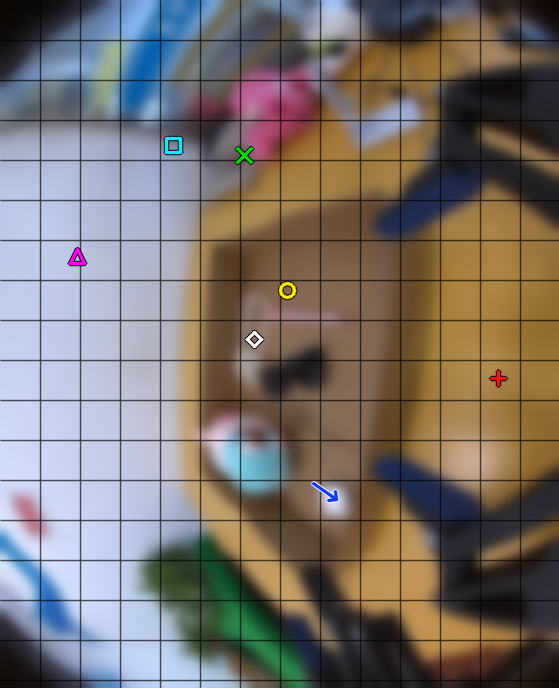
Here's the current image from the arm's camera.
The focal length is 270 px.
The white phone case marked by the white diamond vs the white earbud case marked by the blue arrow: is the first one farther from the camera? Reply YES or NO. YES.
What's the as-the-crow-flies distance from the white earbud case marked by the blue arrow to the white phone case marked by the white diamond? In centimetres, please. Approximately 28.7cm.
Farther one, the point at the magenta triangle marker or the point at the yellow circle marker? The point at the magenta triangle marker.
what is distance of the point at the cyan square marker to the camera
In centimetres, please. Approximately 63.9cm.
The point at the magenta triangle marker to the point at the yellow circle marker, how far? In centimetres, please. Approximately 68.2cm.
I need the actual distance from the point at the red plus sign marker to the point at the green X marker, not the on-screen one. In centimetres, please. Approximately 62.8cm.
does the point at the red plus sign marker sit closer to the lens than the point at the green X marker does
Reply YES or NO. YES.
